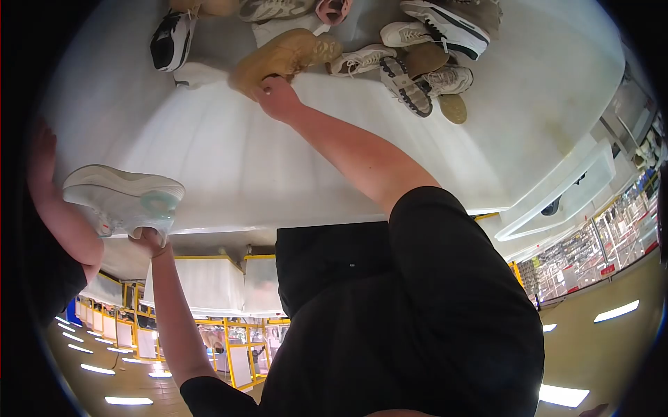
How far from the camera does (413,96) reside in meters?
0.613

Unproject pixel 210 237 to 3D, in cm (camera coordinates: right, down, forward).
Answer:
(-171.9, 26.6, 220.0)

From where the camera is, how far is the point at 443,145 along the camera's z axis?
613 mm

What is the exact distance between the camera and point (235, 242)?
2.293 m

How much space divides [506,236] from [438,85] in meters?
0.827

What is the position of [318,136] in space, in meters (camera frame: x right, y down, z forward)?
(-0.055, -0.135, 0.344)

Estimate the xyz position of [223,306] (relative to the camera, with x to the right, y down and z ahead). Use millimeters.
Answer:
(-1358, 966, 1827)

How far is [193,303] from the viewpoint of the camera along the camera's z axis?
1.883 metres

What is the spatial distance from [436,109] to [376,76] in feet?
0.910

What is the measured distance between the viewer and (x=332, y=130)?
1.094ft

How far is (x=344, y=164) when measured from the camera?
337 mm

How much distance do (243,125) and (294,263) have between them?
371 mm

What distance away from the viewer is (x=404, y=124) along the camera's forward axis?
0.618 metres

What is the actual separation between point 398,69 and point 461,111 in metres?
0.304

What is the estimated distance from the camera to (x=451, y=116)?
723mm

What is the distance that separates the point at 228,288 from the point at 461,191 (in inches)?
93.43

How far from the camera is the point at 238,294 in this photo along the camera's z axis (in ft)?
7.611
